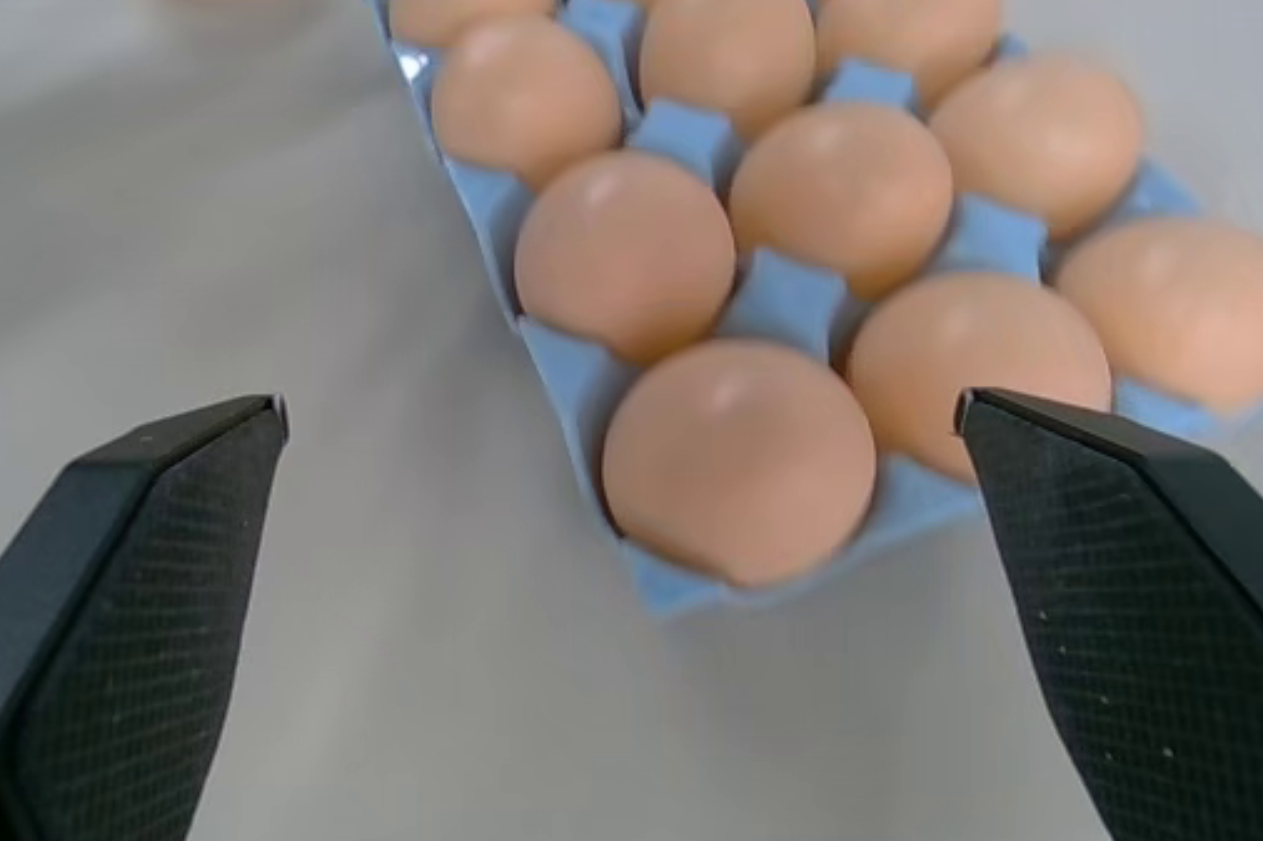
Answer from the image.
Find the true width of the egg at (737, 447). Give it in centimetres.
about 4.4 centimeters
